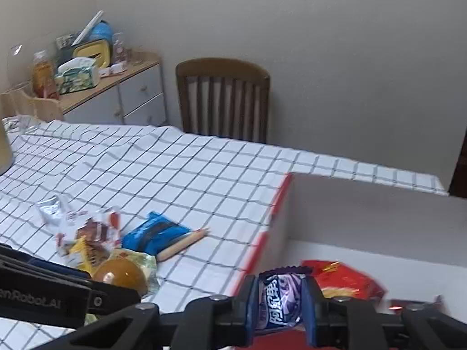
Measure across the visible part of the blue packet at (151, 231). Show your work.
Physical span ≈ 4.2 cm
Edges: (145, 221), (164, 249)
Span in pixels = sqrt((164 - 145)^2 + (249 - 221)^2) = 34 px
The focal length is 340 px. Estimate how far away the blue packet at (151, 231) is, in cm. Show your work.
Distance = focal length * physical span / span in pixels = 340 * 4.2 / 34 = 42.0 cm
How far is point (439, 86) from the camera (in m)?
1.06
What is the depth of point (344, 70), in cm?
112.3
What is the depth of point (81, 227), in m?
0.39
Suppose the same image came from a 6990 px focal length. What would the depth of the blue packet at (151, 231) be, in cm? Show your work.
Distance = focal length * physical span / span in pixels = 6990 * 4.2 / 34 = 863.5 cm
